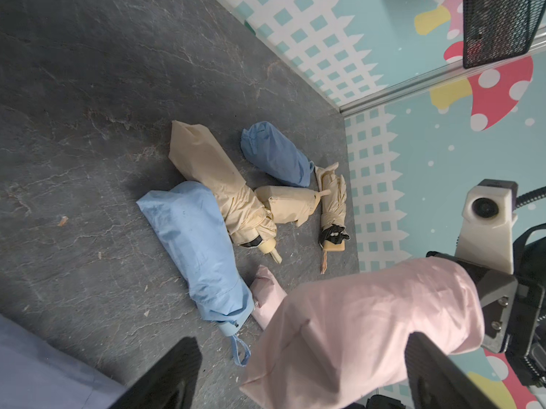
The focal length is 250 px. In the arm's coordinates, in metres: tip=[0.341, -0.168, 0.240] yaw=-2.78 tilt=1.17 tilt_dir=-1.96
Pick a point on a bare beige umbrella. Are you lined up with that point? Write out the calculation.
Bare beige umbrella: at (200, 159)
Spot straight below the gripper: (80, 315)
Offset right in the image ≈ 0.061 m
Offset up in the image ≈ 0.151 m
Image right, in the arm's axes = (cos(yaw), sin(yaw)) = (cos(-2.78), sin(-2.78)) = (-0.935, -0.354)
Image up, in the arm's axes = (-sin(yaw), cos(yaw)) = (0.354, -0.935)
Move = offset right · image right + offset up · image up = 0.061 · (-0.935, -0.354) + 0.151 · (0.354, -0.935) = (-0.004, -0.163) m
Target = tip + move = (0.341, -0.168) + (-0.004, -0.163) = (0.337, -0.331) m
Length of the move = √((-0.004)² + (-0.163)²) = 0.163 m
Lined up (within 0.02 m)? 0.163 ≥ 0.02, so no
